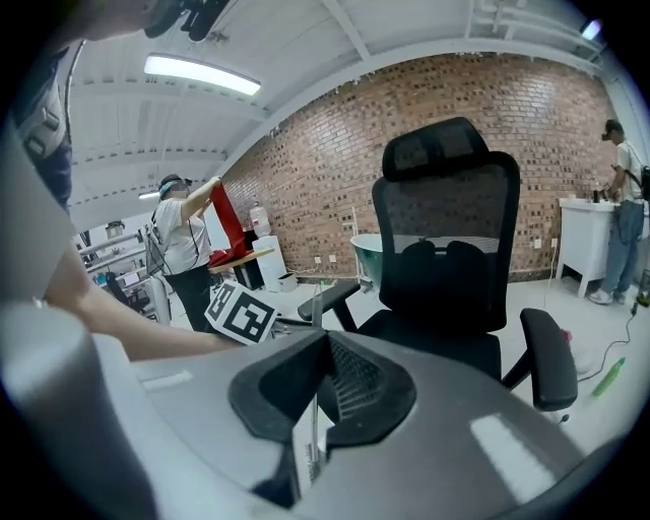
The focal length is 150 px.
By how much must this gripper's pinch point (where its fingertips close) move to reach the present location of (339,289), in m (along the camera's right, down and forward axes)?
(0.044, 0.060, 0.407)

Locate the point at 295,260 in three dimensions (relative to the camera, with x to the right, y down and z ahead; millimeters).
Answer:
(-520, 57, 2326)

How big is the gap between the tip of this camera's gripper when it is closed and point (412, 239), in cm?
51.0

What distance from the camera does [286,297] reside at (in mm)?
2022

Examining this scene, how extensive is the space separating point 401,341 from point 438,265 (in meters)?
0.276

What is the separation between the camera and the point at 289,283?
2182 millimetres

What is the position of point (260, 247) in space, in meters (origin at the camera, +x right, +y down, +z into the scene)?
(-0.987, -0.137, 2.107)

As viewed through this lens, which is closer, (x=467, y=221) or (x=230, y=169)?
(x=467, y=221)

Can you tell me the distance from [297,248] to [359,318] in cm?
135.4

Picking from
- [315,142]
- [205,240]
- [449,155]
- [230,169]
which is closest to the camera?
[449,155]

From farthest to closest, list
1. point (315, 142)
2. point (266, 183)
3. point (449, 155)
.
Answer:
point (266, 183) → point (315, 142) → point (449, 155)

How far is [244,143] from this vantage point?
213.3 centimetres

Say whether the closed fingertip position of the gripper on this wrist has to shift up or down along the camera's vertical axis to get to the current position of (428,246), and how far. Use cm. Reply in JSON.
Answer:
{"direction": "up", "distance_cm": 8.8}

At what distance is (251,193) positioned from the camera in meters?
2.393

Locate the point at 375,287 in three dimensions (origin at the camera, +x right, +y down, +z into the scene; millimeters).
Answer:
(507, 341, 1619)

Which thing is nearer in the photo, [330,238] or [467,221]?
[467,221]

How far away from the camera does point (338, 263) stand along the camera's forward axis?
1936 millimetres

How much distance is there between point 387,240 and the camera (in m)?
0.577

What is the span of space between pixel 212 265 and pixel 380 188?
48.49 inches

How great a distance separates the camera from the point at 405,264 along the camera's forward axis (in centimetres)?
52.5

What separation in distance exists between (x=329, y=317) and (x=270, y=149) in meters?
2.380

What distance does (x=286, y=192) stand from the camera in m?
1.998

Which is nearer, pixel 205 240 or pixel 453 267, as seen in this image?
pixel 453 267

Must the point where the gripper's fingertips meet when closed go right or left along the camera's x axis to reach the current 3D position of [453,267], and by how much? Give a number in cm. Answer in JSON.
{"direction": "right", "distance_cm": 39.8}

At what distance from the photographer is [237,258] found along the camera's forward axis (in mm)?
1121

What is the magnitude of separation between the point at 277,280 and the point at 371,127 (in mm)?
2212

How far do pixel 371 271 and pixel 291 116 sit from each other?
217.1cm
